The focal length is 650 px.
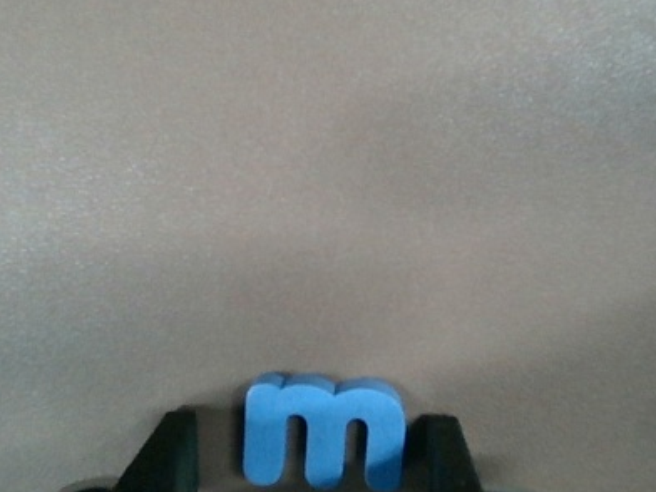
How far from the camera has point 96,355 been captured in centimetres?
15.6

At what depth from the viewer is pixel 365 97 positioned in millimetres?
148

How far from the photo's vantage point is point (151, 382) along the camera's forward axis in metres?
0.16

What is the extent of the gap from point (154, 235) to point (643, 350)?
11.8 centimetres

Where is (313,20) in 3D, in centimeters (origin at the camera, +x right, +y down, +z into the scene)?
(-0.3, -5.2, 14.7)

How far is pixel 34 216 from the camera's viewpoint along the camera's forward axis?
0.15 m

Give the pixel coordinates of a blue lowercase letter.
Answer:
(322, 432)

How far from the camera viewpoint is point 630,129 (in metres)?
0.15

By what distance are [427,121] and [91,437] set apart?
0.11 m

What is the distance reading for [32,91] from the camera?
151 mm

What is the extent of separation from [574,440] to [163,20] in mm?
138

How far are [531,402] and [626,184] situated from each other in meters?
0.06

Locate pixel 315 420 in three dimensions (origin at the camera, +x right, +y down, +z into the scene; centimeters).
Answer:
(-0.3, 3.9, 14.8)

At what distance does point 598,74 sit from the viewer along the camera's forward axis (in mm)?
145

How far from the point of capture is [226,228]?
15.2 centimetres
